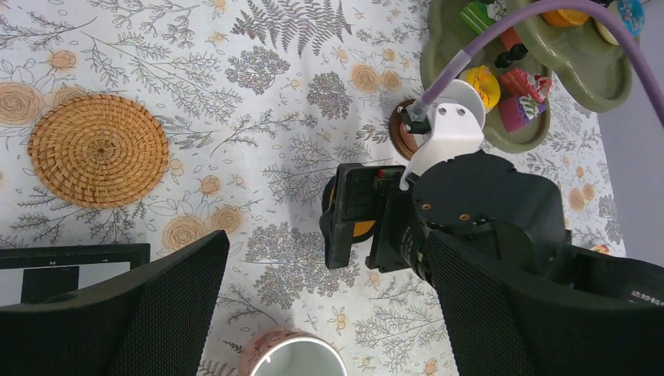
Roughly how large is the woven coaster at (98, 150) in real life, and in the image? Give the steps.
True size: about 10.8 cm
Edges: (79, 97), (120, 206)
Size in the image = sqrt((120 - 79)^2 + (206 - 97)^2) = 116 px
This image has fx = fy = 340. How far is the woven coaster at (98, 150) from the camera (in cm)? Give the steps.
Depth = focal length * true size / size in the image = 340 * 10.8 / 116 = 31.7 cm
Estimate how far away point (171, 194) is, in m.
0.33
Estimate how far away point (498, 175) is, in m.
0.17
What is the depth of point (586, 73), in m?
0.39
